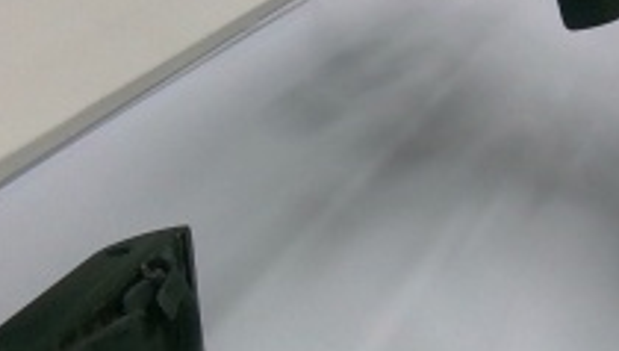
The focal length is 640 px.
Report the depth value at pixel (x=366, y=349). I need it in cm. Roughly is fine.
Somewhere near 21 cm.
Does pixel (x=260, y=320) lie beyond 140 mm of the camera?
Yes
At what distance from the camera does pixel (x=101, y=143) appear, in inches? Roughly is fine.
Looks like 10 in.
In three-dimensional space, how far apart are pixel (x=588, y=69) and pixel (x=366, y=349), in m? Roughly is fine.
Around 0.25 m.
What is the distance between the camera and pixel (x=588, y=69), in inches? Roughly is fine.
It's 15 in away.
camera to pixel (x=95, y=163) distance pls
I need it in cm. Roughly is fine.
Around 25 cm.
